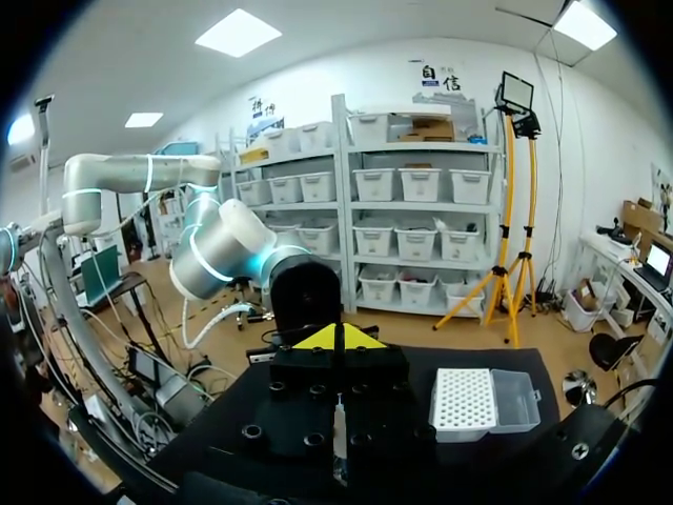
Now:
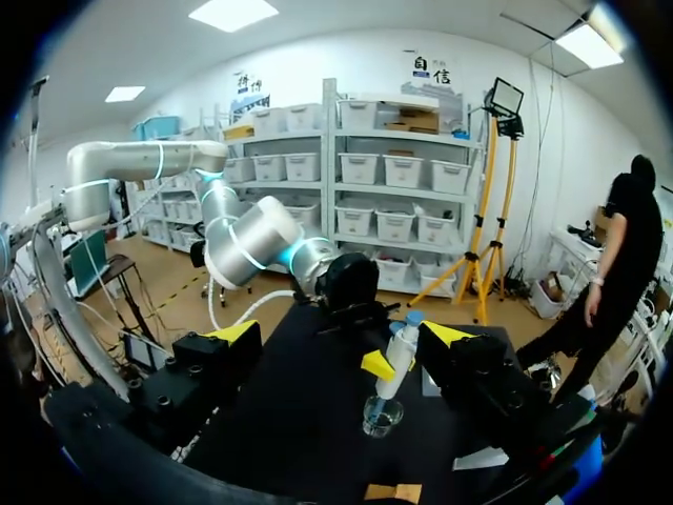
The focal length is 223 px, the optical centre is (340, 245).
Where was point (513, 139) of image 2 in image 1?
[531, 138]
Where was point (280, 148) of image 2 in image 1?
[295, 170]
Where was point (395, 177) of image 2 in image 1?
[413, 191]
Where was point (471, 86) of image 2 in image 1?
[481, 89]
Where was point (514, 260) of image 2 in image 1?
[545, 271]
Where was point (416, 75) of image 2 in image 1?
[426, 84]
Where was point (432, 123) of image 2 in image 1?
[447, 131]
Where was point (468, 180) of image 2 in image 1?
[490, 188]
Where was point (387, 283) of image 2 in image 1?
[411, 305]
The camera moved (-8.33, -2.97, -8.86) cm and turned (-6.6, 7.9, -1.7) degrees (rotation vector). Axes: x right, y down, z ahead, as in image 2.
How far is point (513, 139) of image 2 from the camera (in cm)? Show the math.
In image 1: (531, 138)
Lens distortion: too large to triangulate
Depth: about 117.9 cm
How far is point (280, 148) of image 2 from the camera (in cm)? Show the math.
In image 1: (295, 170)
Lens distortion: too large to triangulate
Depth: about 207.4 cm
